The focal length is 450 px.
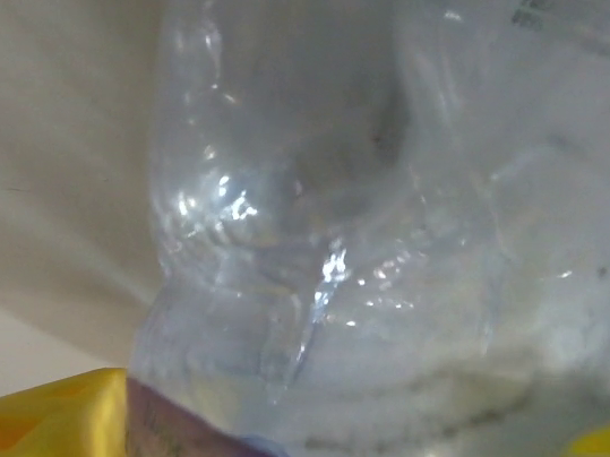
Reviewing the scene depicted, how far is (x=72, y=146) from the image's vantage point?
0.078m

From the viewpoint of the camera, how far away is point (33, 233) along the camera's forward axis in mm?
91

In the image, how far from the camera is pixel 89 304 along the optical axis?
0.102m

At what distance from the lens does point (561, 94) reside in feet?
0.226

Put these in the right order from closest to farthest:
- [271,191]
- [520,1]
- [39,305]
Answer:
[520,1]
[271,191]
[39,305]

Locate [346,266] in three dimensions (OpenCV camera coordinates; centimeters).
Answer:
(0.9, 0.8, 9.3)

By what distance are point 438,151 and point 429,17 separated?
0.021 metres

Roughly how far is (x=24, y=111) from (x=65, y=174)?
1.3 cm

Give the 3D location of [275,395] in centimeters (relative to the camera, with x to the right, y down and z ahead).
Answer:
(-0.8, 4.4, 11.5)

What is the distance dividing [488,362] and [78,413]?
89mm

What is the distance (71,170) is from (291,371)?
0.068m

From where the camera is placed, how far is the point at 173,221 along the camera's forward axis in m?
0.087

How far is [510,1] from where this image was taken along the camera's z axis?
62 mm

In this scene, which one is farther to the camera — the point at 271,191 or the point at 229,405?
the point at 229,405

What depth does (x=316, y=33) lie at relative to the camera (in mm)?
66

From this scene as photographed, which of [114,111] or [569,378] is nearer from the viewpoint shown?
[114,111]

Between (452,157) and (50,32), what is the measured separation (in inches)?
2.67

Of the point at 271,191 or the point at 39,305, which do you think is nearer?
the point at 271,191

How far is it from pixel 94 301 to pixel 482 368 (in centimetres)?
9.4

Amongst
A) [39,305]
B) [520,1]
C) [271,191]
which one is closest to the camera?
[520,1]

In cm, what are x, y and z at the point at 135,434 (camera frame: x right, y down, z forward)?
(-2.9, 3.5, 7.3)

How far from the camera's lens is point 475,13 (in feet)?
0.208

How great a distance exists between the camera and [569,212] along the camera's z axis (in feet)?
0.268
